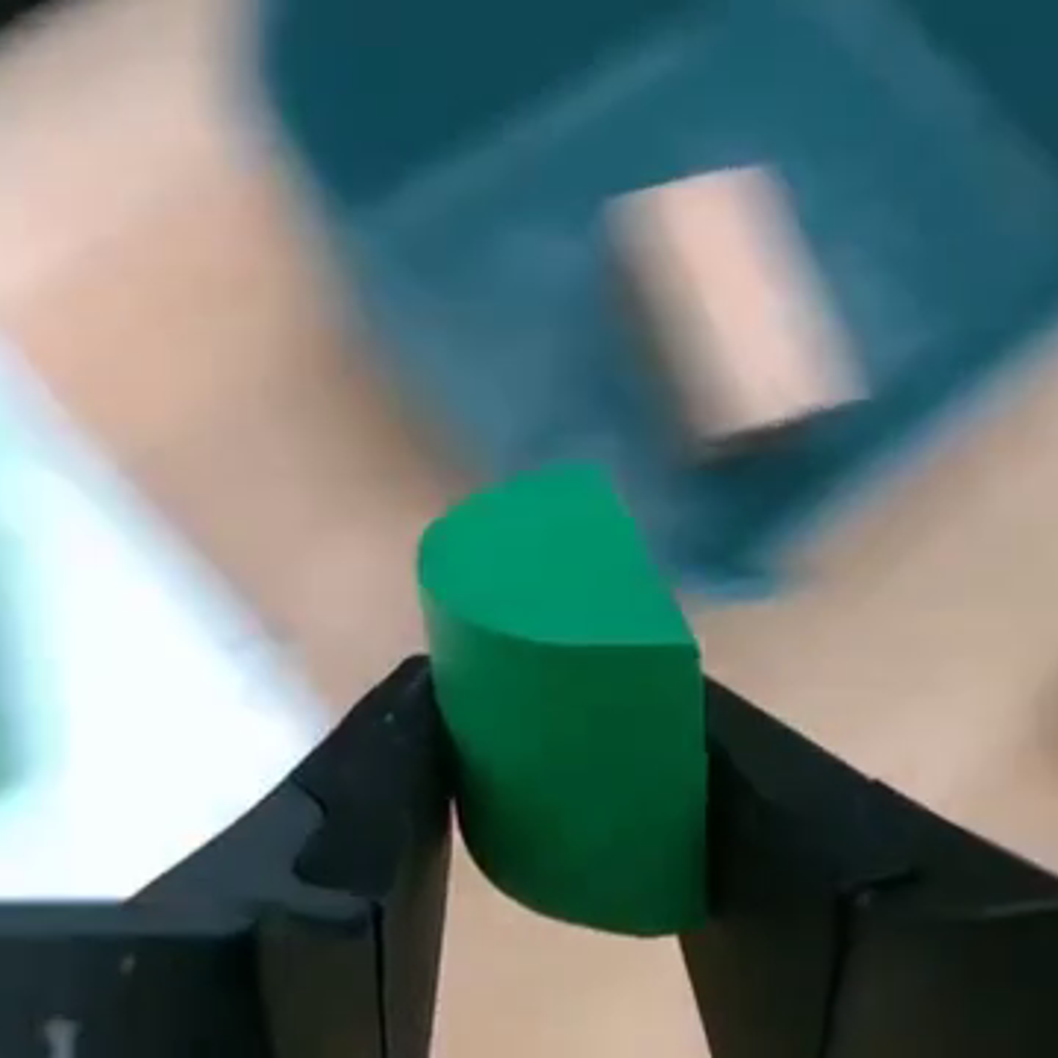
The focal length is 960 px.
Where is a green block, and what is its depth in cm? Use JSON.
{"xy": [559, 642], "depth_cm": 7.9}
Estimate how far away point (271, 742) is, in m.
0.21
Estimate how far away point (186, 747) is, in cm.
21.2
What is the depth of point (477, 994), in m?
0.20
